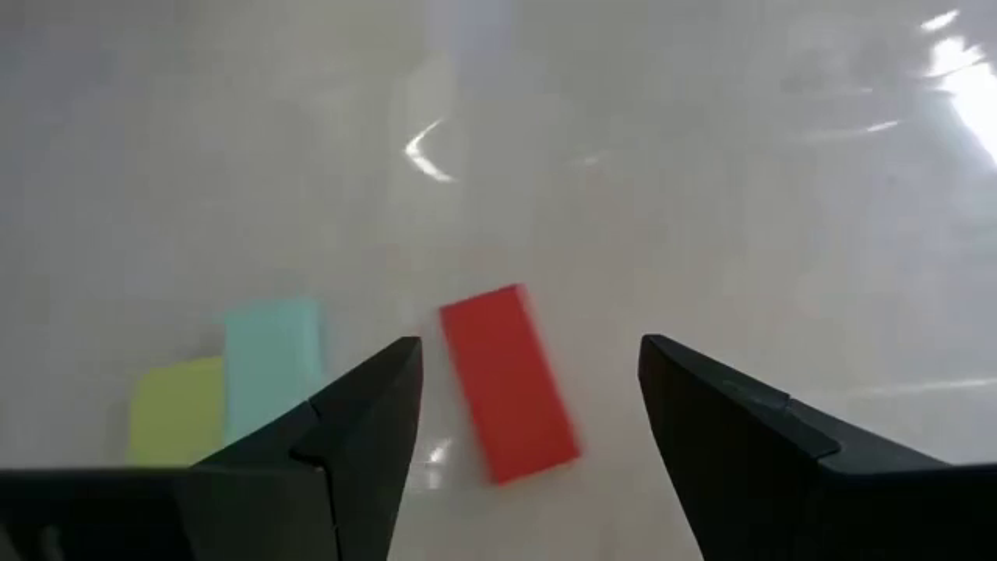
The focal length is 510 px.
Suppose this picture is shown in an ordinary, unmirrored preview. Does the red block at 507,379 appear on the left or right side of the yellow-green block at 176,409?
right

A point further along the ray from the yellow-green block at 176,409 past the red block at 507,379 lies on which side of the red block at 507,379, left or right?
right

